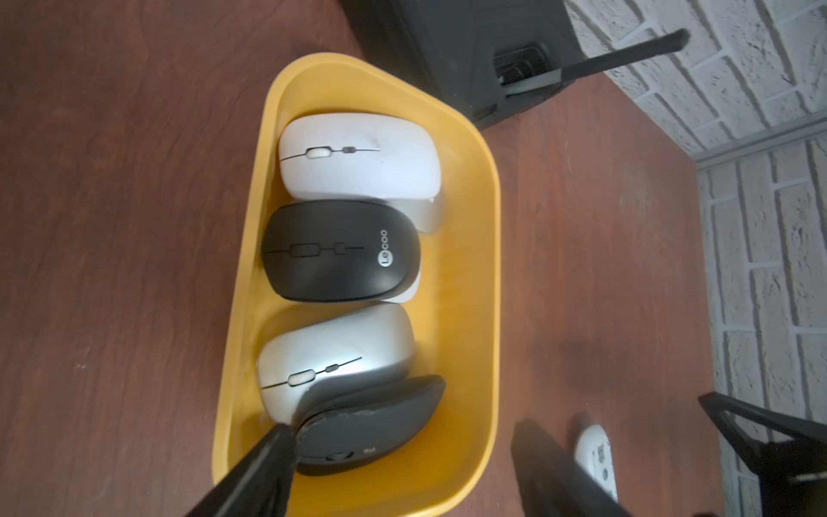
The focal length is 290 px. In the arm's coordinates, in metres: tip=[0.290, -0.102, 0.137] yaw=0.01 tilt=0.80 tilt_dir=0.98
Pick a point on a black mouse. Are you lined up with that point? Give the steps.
Black mouse: at (340, 250)
Where the gripper would land, going straight down: (327, 376)
Gap right in the picture ≈ -0.003 m
Gap up in the picture ≈ 0.069 m
Picture right, in the arm's axes = (cos(yaw), sin(yaw)) = (cos(0.01), sin(0.01)) = (1.000, 0.010)
Picture up, in the arm's axes = (-sin(yaw), cos(yaw)) = (-0.010, 1.000)
Move = gap right × picture right + gap up × picture up = -0.003 × (1.000, 0.010) + 0.069 × (-0.010, 1.000) = (-0.004, 0.069) m
New position = tip + move = (0.290, -0.102) + (-0.004, 0.069) = (0.286, -0.033) m
Length of the move = √((-0.004)² + 0.069²) = 0.069 m
Lined up (within 0.02 m)? 0.069 ≥ 0.02, so no
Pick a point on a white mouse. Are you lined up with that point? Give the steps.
White mouse: at (358, 157)
Where the gripper would land, going straight down: (327, 376)
Gap right in the picture ≈ 0.007 m
Gap up in the picture ≈ 0.127 m
Picture right, in the arm's axes = (cos(yaw), sin(yaw)) = (cos(0.01), sin(0.01)) = (1.000, 0.010)
Picture up, in the arm's axes = (-sin(yaw), cos(yaw)) = (-0.010, 1.000)
Move = gap right × picture right + gap up × picture up = 0.007 × (1.000, 0.010) + 0.127 × (-0.010, 1.000) = (0.006, 0.127) m
New position = tip + move = (0.290, -0.102) + (0.006, 0.127) = (0.296, 0.025) m
Length of the move = √(0.006² + 0.127²) = 0.127 m
Lined up (within 0.02 m)? 0.127 ≥ 0.02, so no
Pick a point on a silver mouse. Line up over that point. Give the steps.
Silver mouse: at (340, 344)
Where the gripper would land, going straight down: (327, 376)
Gap right in the picture ≈ 0.007 m
Gap up in the picture ≈ 0.018 m
Picture right, in the arm's axes = (cos(yaw), sin(yaw)) = (cos(0.01), sin(0.01)) = (1.000, 0.010)
Picture up, in the arm's axes = (-sin(yaw), cos(yaw)) = (-0.010, 1.000)
Move = gap right × picture right + gap up × picture up = 0.007 × (1.000, 0.010) + 0.018 × (-0.010, 1.000) = (0.007, 0.018) m
New position = tip + move = (0.290, -0.102) + (0.007, 0.018) = (0.297, -0.084) m
Length of the move = √(0.007² + 0.018²) = 0.019 m
Already lined up (within 0.02 m)? 0.019 < 0.02, so yes
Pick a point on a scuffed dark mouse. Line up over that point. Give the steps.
Scuffed dark mouse: at (384, 443)
Where the gripper would land, going straight down: (327, 376)
Gap right in the picture ≈ 0.034 m
Gap up in the picture ≈ -0.038 m
Picture right, in the arm's axes = (cos(yaw), sin(yaw)) = (cos(0.01), sin(0.01)) = (1.000, 0.010)
Picture up, in the arm's axes = (-sin(yaw), cos(yaw)) = (-0.010, 1.000)
Move = gap right × picture right + gap up × picture up = 0.034 × (1.000, 0.010) + (-0.038) × (-0.010, 1.000) = (0.034, -0.038) m
New position = tip + move = (0.290, -0.102) + (0.034, -0.038) = (0.324, -0.140) m
Length of the move = √(0.034² + (-0.038)²) = 0.051 m
Already lined up (within 0.02 m)? 0.051 ≥ 0.02, so no
